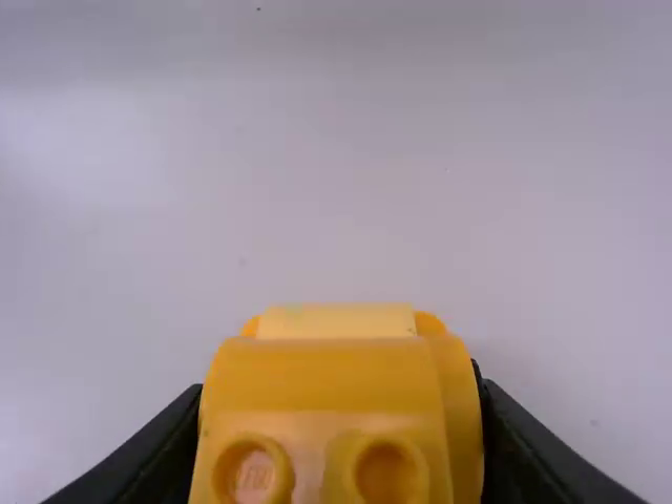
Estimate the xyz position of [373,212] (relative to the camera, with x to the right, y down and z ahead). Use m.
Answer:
(0.012, -0.015, 0.144)

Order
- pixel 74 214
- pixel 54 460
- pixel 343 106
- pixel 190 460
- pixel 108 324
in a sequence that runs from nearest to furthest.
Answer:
pixel 190 460, pixel 54 460, pixel 108 324, pixel 74 214, pixel 343 106

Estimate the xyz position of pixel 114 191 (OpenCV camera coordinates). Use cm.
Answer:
(-8.7, -2.6, 16.0)

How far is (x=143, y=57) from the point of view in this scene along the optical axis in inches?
8.28

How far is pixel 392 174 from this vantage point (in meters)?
0.152

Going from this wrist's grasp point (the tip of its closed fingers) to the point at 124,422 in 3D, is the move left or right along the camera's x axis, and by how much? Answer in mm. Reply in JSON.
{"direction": "left", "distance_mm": 59}

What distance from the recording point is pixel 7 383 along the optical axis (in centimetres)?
12.1

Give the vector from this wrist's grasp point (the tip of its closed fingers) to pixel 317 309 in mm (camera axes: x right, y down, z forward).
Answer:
(-5, -22, 3)

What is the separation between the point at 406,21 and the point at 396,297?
0.513 feet

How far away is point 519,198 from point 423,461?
106 millimetres

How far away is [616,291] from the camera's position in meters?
0.120

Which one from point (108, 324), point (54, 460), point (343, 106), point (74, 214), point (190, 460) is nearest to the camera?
point (190, 460)

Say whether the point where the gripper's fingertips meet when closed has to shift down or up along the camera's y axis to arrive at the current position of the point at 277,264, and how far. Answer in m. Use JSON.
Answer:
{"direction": "up", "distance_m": 0.032}

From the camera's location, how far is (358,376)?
72 mm

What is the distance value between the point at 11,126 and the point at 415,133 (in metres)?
0.184

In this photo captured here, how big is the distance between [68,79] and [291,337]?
202 millimetres

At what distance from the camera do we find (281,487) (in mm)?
62

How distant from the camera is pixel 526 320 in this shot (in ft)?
0.387

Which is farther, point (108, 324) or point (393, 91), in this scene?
point (393, 91)

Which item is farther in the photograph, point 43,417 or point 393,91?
point 393,91

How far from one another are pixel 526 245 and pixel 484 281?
20 millimetres

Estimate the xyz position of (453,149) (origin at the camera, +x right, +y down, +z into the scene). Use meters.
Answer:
(0.044, -0.041, 0.157)

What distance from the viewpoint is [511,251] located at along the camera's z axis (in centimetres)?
13.1

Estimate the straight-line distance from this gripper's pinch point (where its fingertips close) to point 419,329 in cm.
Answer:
2.6

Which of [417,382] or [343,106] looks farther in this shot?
[343,106]

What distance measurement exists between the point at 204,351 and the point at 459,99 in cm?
14.0

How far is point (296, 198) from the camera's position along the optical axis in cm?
15.0
